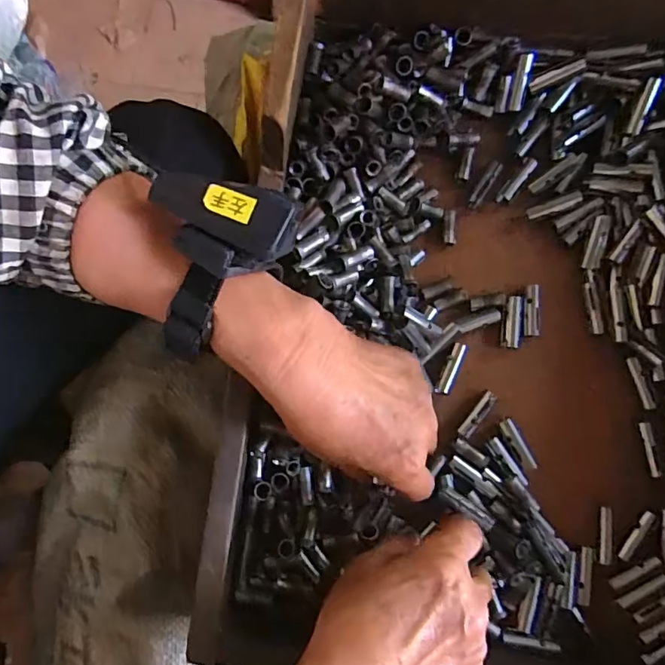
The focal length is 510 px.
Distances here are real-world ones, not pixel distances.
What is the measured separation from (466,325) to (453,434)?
3.01 inches

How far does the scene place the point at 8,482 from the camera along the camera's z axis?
0.468 meters

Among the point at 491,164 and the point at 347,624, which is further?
the point at 491,164

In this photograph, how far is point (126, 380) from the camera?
1.159 ft

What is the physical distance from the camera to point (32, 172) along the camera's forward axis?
238mm

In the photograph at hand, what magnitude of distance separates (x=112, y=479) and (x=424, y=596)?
222mm

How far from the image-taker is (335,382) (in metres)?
0.261

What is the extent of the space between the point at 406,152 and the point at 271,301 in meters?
0.174

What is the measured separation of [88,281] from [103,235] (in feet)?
0.096

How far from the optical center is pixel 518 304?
36.9 cm

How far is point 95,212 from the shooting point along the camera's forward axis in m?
0.257

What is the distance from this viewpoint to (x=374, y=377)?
10.93 inches

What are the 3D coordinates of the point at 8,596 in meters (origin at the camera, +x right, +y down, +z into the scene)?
(-0.464, 0.378, 0.682)

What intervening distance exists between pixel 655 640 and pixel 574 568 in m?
0.065

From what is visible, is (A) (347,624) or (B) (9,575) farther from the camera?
(B) (9,575)

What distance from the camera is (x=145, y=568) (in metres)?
0.332

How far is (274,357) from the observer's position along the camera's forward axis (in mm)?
255

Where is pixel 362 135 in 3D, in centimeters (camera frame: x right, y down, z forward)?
(1.9, -13.4, 35.3)

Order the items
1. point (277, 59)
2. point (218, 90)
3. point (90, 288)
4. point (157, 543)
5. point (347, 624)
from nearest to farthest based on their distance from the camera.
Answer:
1. point (347, 624)
2. point (90, 288)
3. point (277, 59)
4. point (157, 543)
5. point (218, 90)

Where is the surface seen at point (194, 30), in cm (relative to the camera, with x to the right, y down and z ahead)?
(-25.3, -54.5, 91.5)

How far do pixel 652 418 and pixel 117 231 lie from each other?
1.189ft

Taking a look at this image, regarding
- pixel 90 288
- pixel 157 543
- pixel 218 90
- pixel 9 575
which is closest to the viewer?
pixel 90 288

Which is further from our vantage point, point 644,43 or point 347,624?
point 644,43
